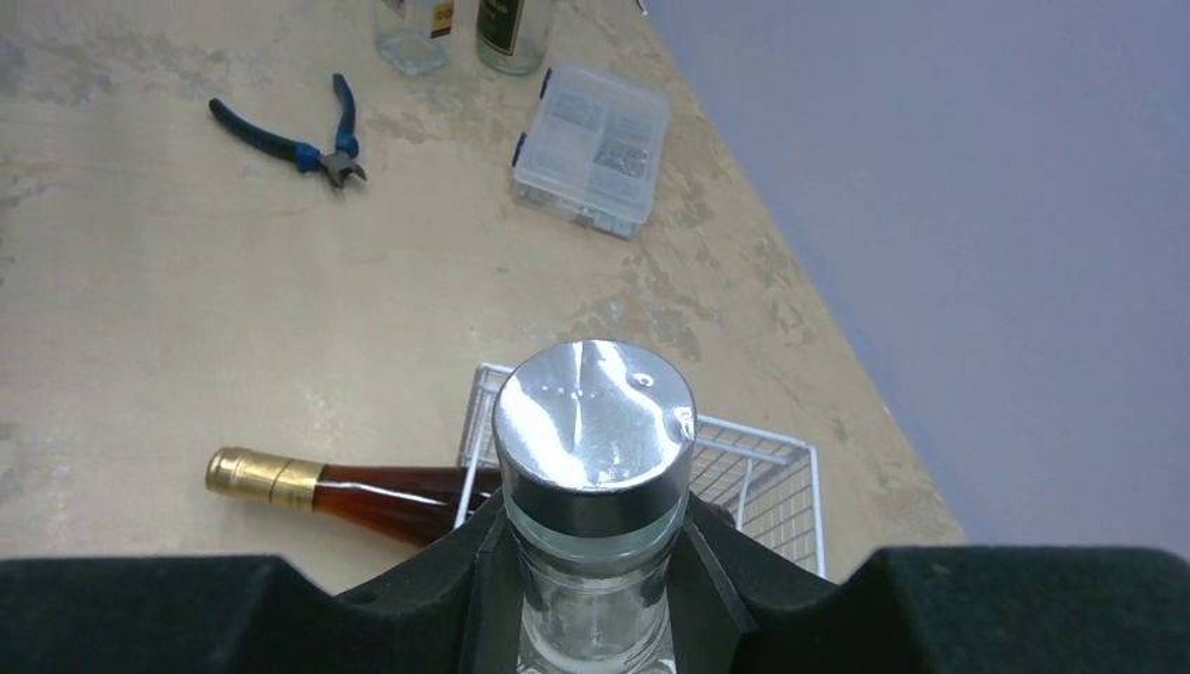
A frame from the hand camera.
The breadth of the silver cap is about 3 centimetres.
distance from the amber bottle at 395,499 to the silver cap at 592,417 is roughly 30 centimetres
